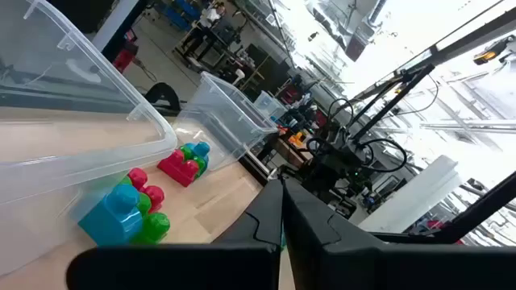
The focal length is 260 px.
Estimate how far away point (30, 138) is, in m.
0.293
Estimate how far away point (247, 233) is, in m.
0.063
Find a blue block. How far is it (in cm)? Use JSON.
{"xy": [111, 224], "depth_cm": 25.1}
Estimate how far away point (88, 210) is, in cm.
24.0
